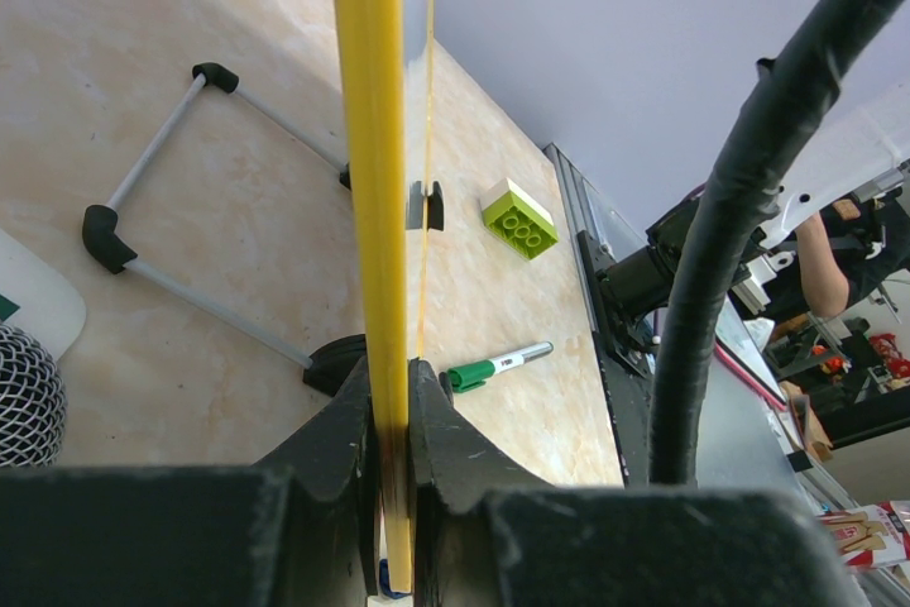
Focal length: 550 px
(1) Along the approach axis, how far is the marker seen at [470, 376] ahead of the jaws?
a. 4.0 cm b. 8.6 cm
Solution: b
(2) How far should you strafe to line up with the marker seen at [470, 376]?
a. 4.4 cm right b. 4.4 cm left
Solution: a
